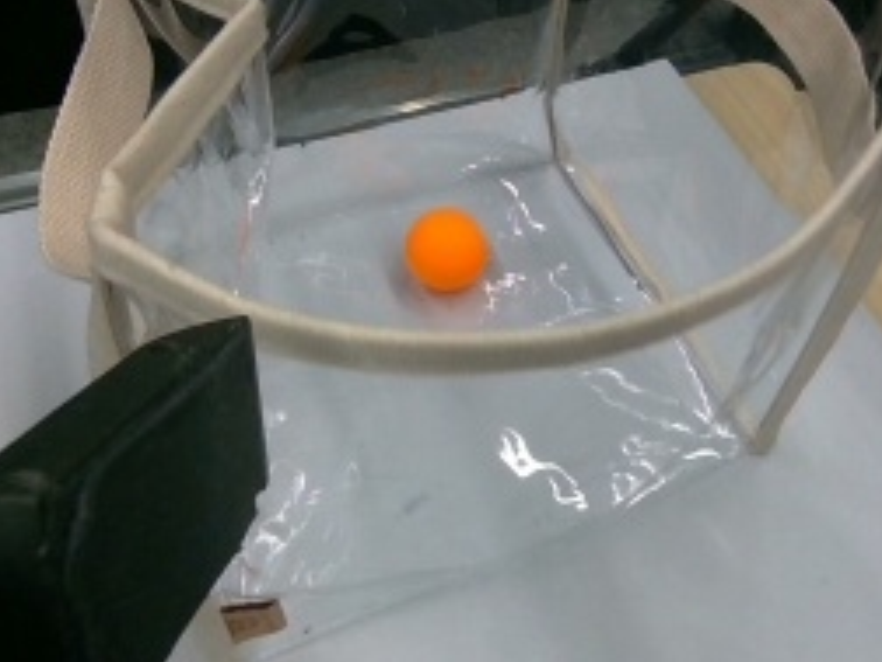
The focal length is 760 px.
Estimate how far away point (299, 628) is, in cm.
29.1
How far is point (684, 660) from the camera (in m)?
0.298
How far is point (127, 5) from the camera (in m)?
0.243
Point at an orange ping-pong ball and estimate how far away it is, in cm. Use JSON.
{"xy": [446, 236], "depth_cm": 37.5}
